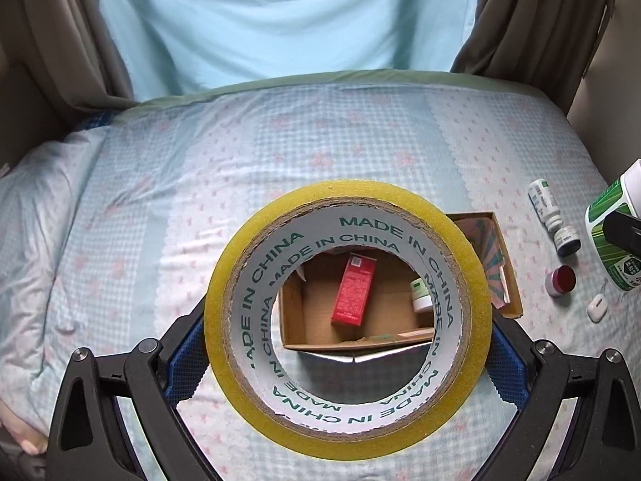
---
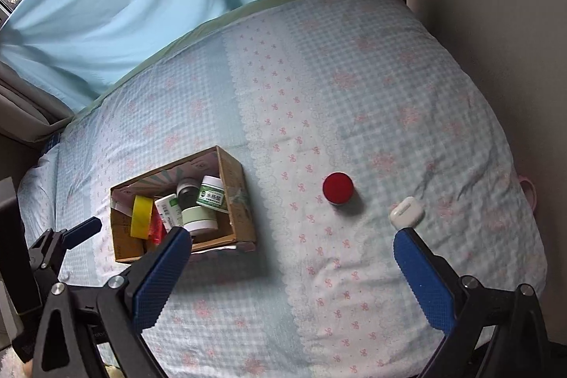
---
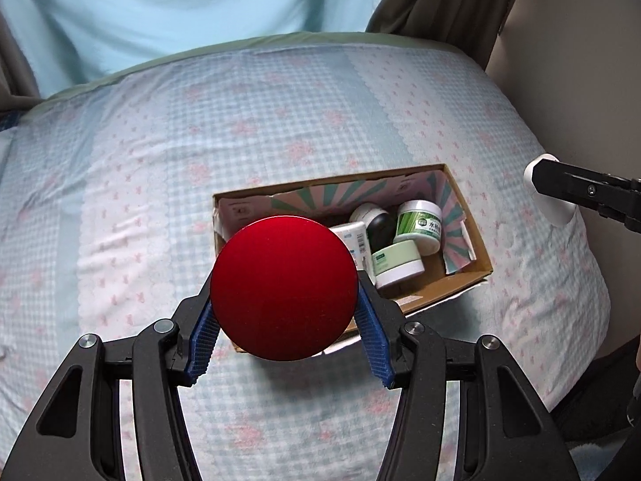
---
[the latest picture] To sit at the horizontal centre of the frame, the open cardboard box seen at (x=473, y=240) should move left.
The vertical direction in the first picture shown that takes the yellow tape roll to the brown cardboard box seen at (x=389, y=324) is down.
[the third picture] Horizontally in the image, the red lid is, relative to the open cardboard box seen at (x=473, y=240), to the left.
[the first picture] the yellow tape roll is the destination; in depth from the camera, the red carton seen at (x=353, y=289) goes closer
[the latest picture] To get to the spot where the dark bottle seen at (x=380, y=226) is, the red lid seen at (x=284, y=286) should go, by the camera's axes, 116 millimetres right, 0 millimetres up and 246 millimetres forward.
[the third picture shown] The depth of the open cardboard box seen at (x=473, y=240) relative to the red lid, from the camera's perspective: farther.
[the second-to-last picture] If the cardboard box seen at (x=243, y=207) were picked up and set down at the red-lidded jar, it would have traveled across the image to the right.
